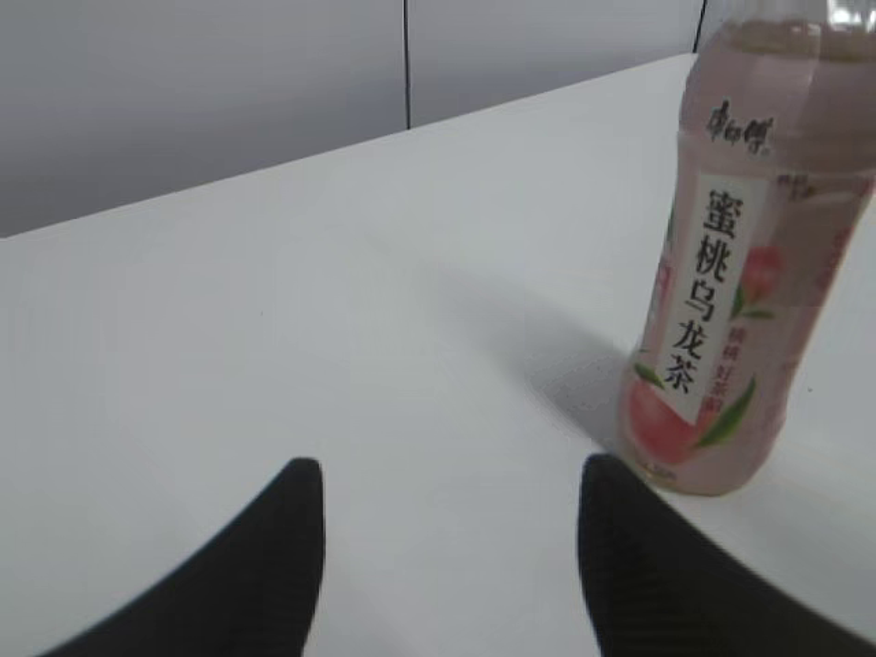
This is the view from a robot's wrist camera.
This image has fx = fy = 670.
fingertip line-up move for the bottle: right 9.6 cm, up 1.0 cm
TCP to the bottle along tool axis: 11.2 cm
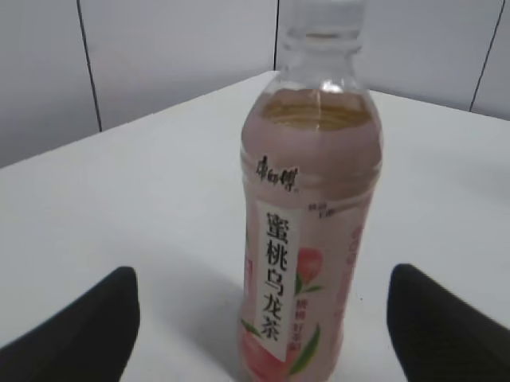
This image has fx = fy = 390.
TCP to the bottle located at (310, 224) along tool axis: 5.1 cm
